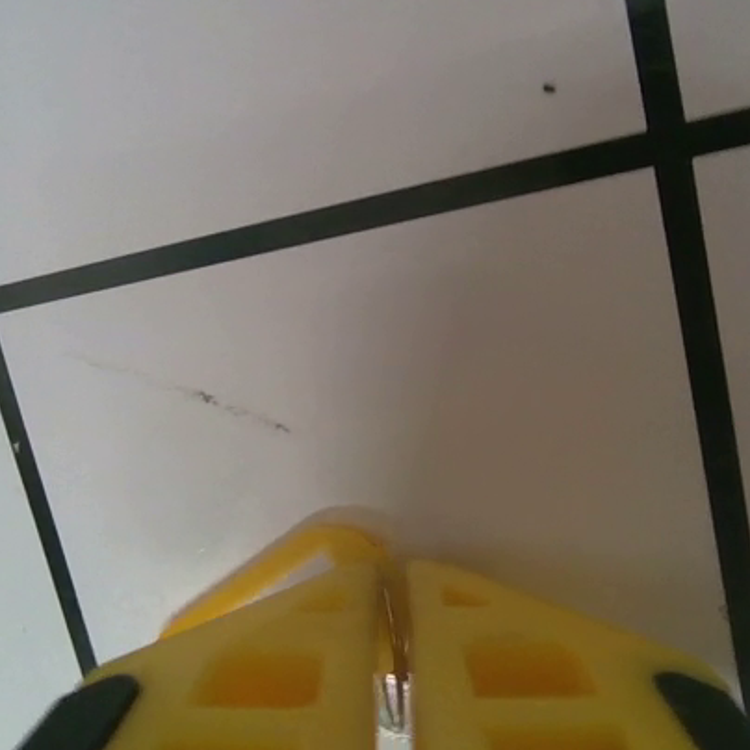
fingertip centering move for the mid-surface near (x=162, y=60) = 1.2in to the left, 2.4in up
